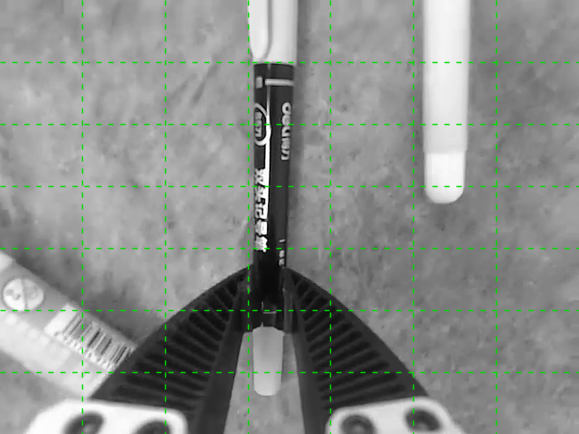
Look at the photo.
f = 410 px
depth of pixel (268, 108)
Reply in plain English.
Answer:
Around 0.107 m.
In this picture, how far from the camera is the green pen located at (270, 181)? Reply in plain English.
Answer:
Estimated at 0.111 m.
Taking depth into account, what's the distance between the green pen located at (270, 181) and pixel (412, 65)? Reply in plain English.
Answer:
It comes to 0.051 m.
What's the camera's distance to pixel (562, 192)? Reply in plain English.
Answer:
0.129 m, roughly.
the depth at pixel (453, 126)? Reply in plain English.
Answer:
Estimated at 0.116 m.
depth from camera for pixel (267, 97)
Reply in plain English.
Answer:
It's about 0.106 m away.
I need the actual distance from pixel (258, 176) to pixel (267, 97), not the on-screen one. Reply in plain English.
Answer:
~0.021 m
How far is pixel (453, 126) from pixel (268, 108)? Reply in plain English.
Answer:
Close to 0.053 m.
